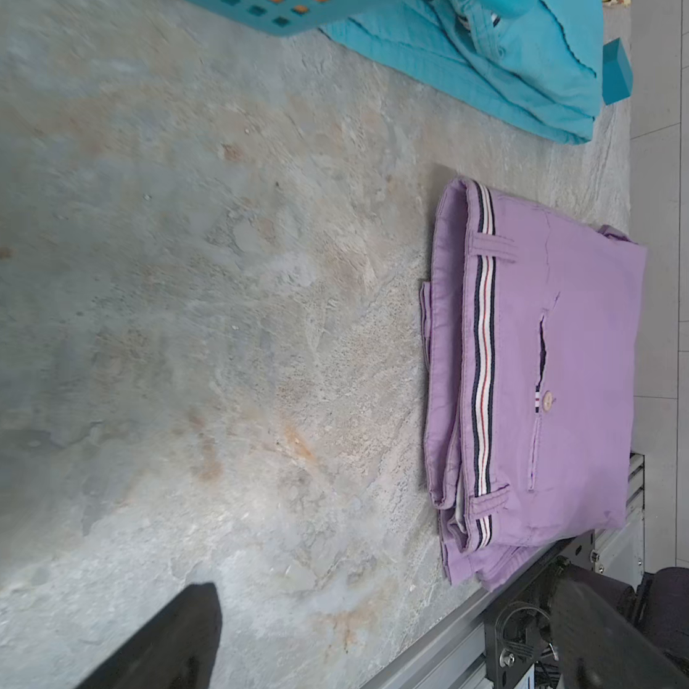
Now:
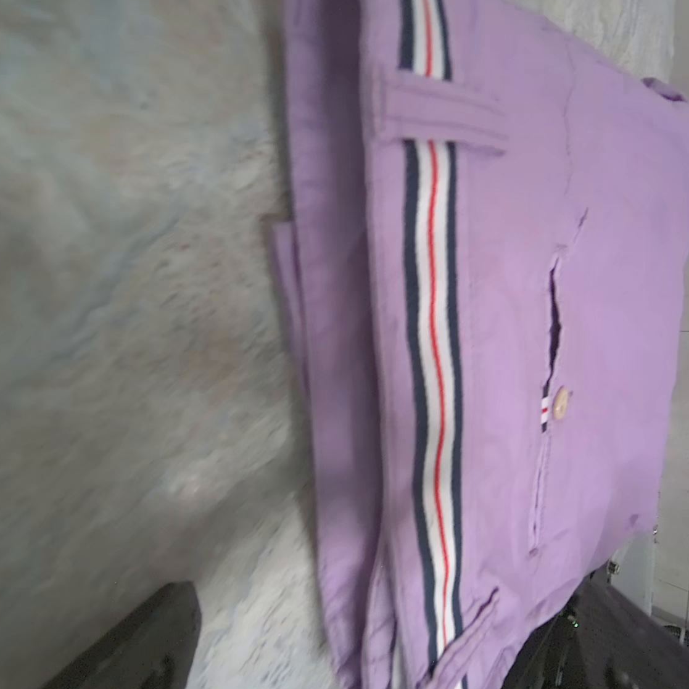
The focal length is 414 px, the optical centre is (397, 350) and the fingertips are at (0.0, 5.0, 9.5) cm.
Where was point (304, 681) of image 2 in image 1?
[412, 498]
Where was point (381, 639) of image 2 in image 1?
[452, 475]
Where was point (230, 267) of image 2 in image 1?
[406, 296]
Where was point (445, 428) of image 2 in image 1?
[486, 376]
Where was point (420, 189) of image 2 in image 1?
[482, 273]
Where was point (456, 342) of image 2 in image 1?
[492, 338]
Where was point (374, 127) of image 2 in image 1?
[469, 250]
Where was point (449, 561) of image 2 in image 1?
[486, 448]
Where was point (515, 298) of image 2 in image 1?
[519, 326]
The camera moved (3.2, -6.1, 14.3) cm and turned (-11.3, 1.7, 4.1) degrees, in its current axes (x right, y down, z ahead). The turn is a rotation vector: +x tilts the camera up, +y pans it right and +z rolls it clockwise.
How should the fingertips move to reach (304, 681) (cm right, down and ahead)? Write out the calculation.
In image 1: (412, 498)
Lens distortion: small
Without the rotation = (412, 498) rotated by (11.3, -1.7, -4.1) degrees = (406, 410)
Disparity in y = 410 - 681 = -271 px
Pixels from centre = 410 - 350 = 60 px
Depth = (focal length * move down - pixels from centre * move ahead) / disparity = (414 * (-6.1) - 60 * 14.3) / (-271) = (-2525.4 - 858) / (-271) = -3383.4 / (-271) = 12.5 cm
Right of the camera: about -2.8 cm
Down from the camera: about 9.4 cm
From the fingertips = (right, down, depth) - fingertips = (-2.8, 9.4, 12.5) - (0.0, 5.0, 9.5) = (-2.8, 4.4, 3.0) cm
Between the fingers? no
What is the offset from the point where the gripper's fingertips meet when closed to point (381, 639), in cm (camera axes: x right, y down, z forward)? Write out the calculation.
In image 1: (452, 475)
Lens distortion: small
Without the rotation = (452, 475) rotated by (11.3, -1.7, -4.1) degrees = (443, 386)
Disparity in y = 386 - 639 = -253 px
Pixels from centre = 386 - 350 = 36 px
Depth = (focal length * move down - pixels from centre * move ahead) / disparity = (414 * (-6.1) - 36 * 14.3) / (-253) = (-2525.4 - 514.8) / (-253) = -3040.2 / (-253) = 12.0 cm
Right of the camera: about -0.5 cm
Down from the camera: about 7.9 cm
From the fingertips = (right, down, depth) - fingertips = (-0.5, 7.9, 12.0) - (0.0, 5.0, 9.5) = (-0.5, 2.9, 2.5) cm
Between the fingers? no
